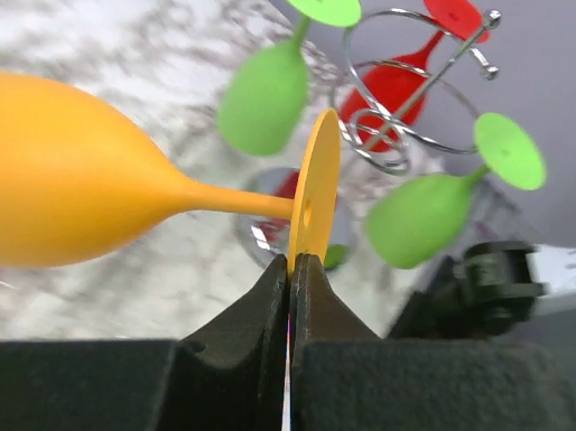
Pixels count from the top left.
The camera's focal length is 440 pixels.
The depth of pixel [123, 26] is 0.569 m.
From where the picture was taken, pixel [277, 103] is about 0.399 m away.
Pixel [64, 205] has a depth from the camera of 0.154 m.
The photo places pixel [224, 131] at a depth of 0.441 m.
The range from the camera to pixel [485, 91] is 0.660 m.
